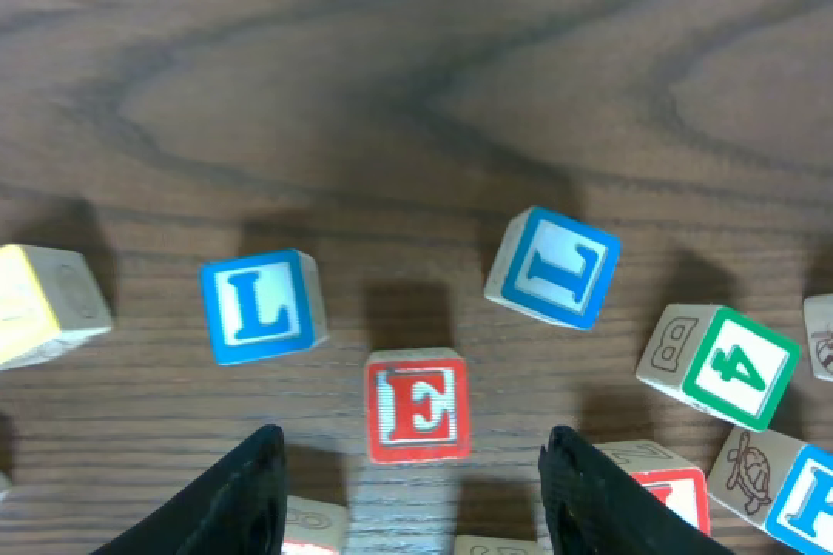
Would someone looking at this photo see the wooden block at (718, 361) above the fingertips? Yes.
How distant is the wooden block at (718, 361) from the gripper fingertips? It measures 11 centimetres.
